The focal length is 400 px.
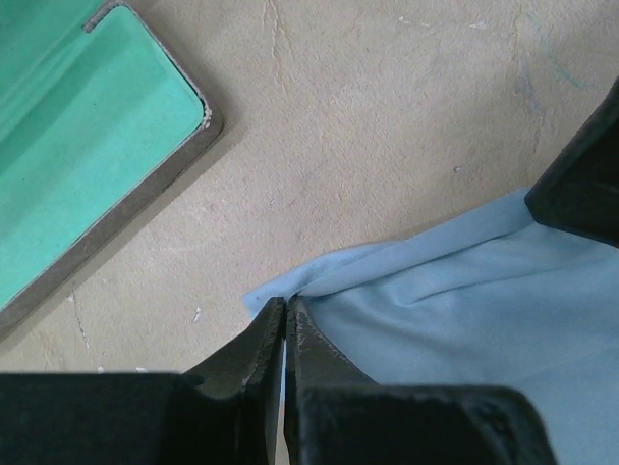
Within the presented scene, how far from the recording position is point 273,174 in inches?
6.25

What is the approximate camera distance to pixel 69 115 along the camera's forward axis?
17.6 cm

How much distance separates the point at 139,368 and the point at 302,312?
0.300ft

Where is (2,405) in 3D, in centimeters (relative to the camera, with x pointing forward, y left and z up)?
(3.1, 2.4, -1.4)

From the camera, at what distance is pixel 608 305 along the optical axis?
132 millimetres

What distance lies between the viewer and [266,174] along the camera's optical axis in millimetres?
159

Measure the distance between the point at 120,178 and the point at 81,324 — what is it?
68 millimetres

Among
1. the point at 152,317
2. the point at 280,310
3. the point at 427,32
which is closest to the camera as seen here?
the point at 280,310

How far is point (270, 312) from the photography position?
0.399 ft

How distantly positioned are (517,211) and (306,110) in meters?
0.086

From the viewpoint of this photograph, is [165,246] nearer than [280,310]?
No

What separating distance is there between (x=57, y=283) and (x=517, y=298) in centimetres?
18.7

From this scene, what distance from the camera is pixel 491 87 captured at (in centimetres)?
14.3

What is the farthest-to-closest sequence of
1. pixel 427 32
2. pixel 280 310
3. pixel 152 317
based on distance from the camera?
pixel 152 317 > pixel 427 32 > pixel 280 310

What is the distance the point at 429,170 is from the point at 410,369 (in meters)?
0.073

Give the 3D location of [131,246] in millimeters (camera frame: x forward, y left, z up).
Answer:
(171, 77, -6)

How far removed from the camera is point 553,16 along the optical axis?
0.139 m

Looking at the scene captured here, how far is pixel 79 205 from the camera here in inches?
6.84

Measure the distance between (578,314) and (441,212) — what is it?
57 millimetres

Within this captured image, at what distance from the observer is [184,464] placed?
0.116ft

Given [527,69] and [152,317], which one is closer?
[527,69]

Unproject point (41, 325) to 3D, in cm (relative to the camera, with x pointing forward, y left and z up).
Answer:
(18.0, 12.4, -4.3)
